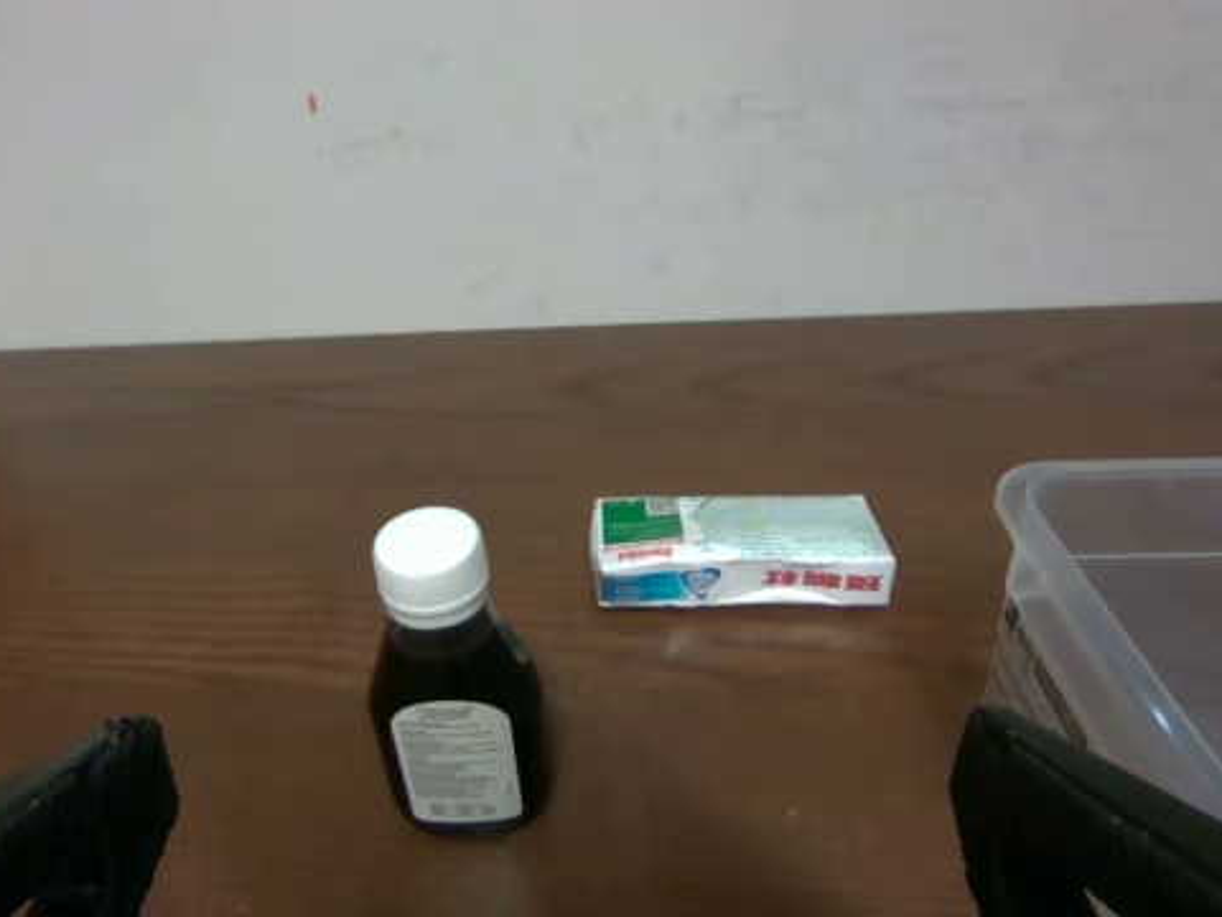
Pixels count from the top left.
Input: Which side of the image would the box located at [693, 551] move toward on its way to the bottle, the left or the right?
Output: left
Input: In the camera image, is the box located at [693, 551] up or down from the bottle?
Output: up
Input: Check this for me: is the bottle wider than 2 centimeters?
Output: yes
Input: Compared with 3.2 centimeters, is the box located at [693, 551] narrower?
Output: no
